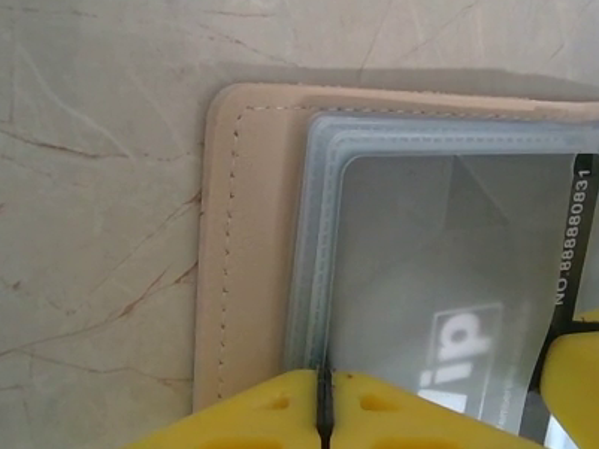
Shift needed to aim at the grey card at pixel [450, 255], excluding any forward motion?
2.2cm to the right / 1.5cm up

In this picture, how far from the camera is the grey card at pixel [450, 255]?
10.3cm

